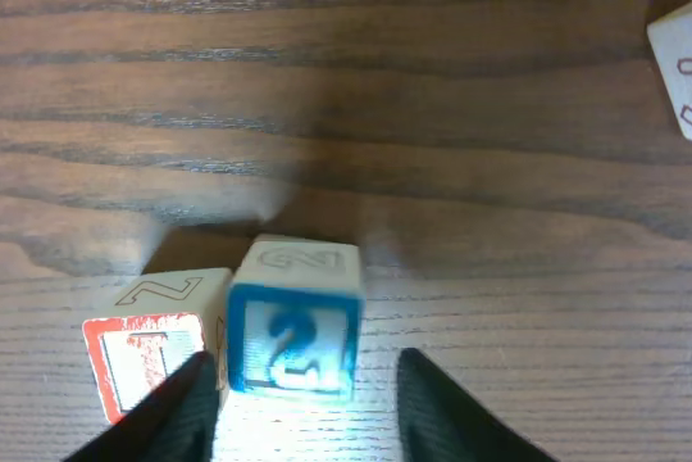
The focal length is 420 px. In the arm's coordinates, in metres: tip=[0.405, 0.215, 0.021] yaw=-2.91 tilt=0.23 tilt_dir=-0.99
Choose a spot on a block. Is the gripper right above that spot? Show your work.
Block: pixel (297, 293)
Where the gripper would land: (300, 382)
Gap right in the image ≈ -0.001 m
Gap up in the image ≈ 0.021 m
Image right, in the arm's axes = (cos(yaw), sin(yaw)) = (cos(-2.91), sin(-2.91)) = (-0.973, -0.230)
Image up, in the arm's axes = (-sin(yaw), cos(yaw)) = (0.230, -0.973)
Move = gap right × image right + gap up × image up = -0.001 × (-0.973, -0.230) + 0.021 × (0.230, -0.973) = (0.006, -0.020) m
Target = tip + move = (0.405, 0.215) + (0.006, -0.020) = (0.411, 0.195) m
Length of the move = √(0.006² + (-0.020)²) = 0.021 m
Lined up (within 0.02 m)? 0.021 ≥ 0.02, so no
